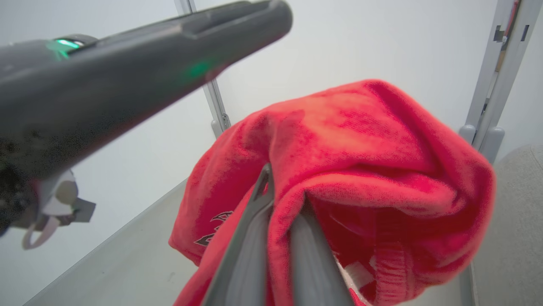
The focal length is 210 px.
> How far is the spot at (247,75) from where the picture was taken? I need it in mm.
Approximately 874 millimeters.
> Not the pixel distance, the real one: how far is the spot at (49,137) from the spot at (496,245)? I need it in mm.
Just about 519 millimeters.
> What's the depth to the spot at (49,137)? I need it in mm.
Looks like 48 millimeters.
